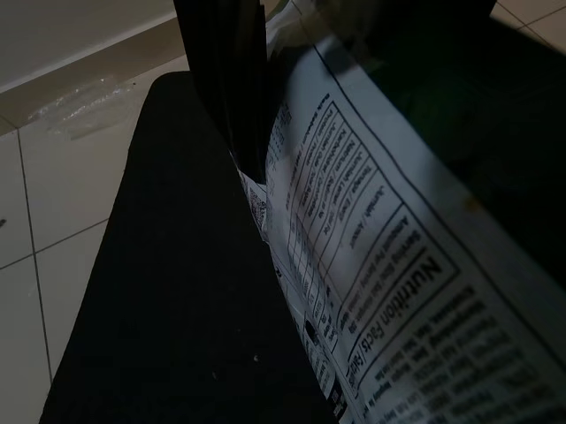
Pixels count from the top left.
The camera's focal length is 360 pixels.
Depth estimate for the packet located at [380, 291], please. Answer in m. about 0.07 m
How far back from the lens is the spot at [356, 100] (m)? about 0.06 m
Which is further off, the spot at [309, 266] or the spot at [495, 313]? the spot at [309, 266]
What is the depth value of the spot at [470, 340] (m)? about 0.06 m
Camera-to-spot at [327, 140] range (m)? about 0.07 m
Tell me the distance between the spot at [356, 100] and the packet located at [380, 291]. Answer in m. about 0.04 m
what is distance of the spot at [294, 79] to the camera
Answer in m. about 0.07 m
